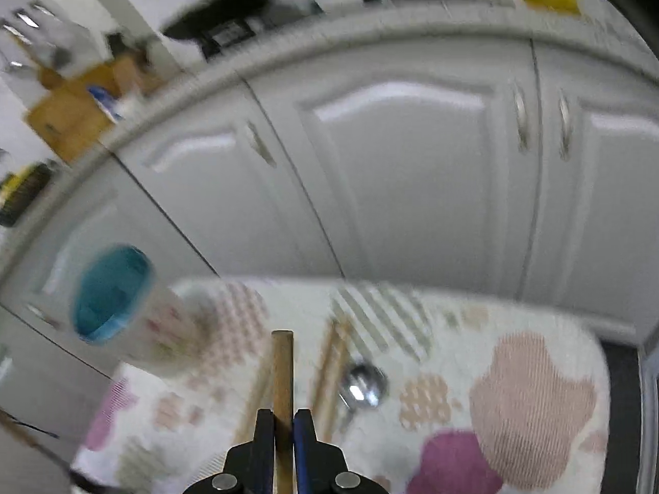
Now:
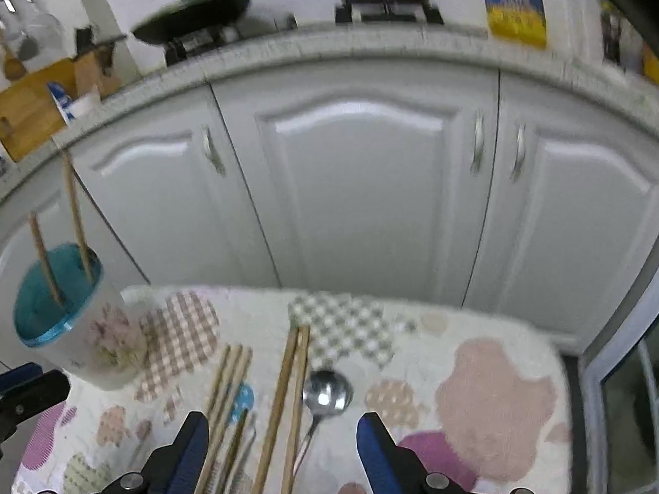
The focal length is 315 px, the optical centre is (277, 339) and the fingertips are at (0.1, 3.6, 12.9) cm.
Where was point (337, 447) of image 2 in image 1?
[368, 441]
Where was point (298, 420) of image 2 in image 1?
[333, 412]
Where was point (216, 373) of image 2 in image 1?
[262, 363]
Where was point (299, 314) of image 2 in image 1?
[341, 306]
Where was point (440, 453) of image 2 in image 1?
[469, 453]
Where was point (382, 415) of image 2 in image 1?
[415, 411]
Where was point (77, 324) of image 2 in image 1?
[132, 322]
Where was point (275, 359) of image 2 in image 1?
[316, 351]
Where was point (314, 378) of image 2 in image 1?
[350, 372]
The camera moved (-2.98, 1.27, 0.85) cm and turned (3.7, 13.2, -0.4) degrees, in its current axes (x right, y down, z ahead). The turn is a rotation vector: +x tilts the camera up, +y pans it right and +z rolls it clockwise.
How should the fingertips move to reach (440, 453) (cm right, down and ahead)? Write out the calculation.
Match in image 1: (469, 453)
Lens distortion: too large to triangulate
Depth ≈ 20.9 cm
Right of the camera ≈ 12.7 cm
Down from the camera ≈ 8.8 cm
Offset = (right, down, depth) − fingertips = (12.7, 8.8, 20.9) − (0.1, 3.6, 12.9) = (12.6, 5.2, 8.0) cm
Would the fingertips close on that exact spot? no
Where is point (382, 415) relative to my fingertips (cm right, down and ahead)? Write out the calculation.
Match in image 1: (415, 411)
Lens distortion: too large to triangulate
Depth ≈ 24.1 cm
Right of the camera ≈ 8.6 cm
Down from the camera ≈ 6.1 cm
Offset = (right, down, depth) − fingertips = (8.6, 6.1, 24.1) − (0.1, 3.6, 12.9) = (8.5, 2.5, 11.2) cm
Would the fingertips close on that exact spot? no
